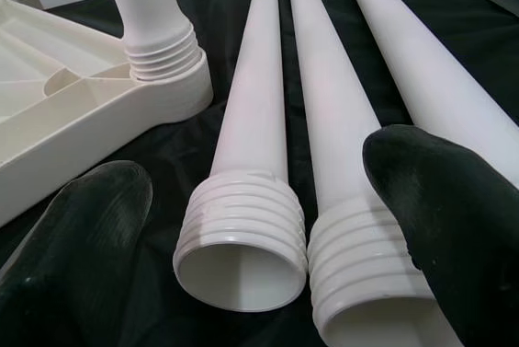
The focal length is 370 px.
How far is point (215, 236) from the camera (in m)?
0.106
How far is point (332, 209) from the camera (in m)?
0.113
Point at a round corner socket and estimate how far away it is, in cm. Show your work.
Position in the image: (266, 277)
Edge pixels: (240, 171), (240, 311)
Size in pixels = 311 - 171 = 140 px
True size: about 4.5 cm
Depth = focal length * true size / size in pixels = 370 * 4.5 / 140 = 11.9 cm
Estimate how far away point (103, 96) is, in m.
0.226
